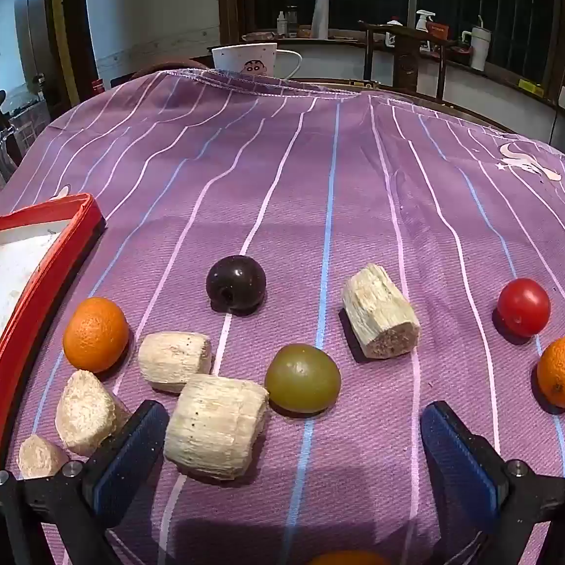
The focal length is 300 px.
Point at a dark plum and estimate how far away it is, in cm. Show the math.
Pixel: (236, 284)
Opposite edges: (205, 285), (266, 285)
Size in pixels = 266 - 205 = 61 px
Actual size ≈ 2.8 cm
Depth = focal length × actual size / size in pixels = 300 × 2.8 / 61 = 13.8 cm
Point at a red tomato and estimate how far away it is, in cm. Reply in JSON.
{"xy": [524, 306], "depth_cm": 11.8}
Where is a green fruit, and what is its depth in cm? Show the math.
Pixel: (302, 377)
Opposite edges: (264, 380), (341, 380)
Size in pixels = 341 - 264 = 77 px
Actual size ≈ 2.7 cm
Depth = focal length × actual size / size in pixels = 300 × 2.7 / 77 = 10.5 cm
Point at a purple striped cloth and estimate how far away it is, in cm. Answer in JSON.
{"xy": [346, 181], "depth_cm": 21.1}
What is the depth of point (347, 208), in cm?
19.0
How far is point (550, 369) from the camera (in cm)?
10.2
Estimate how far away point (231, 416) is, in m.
0.084
